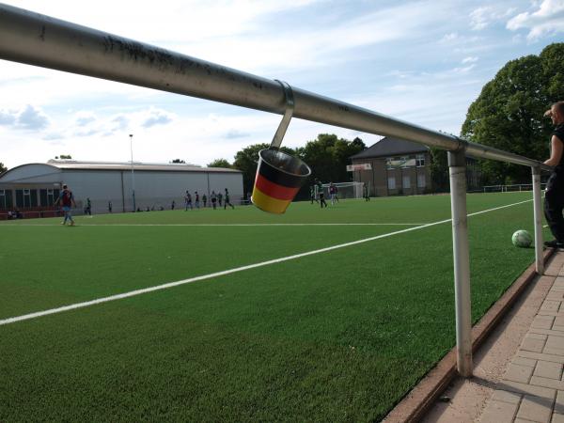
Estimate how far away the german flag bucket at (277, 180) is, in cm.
159.1
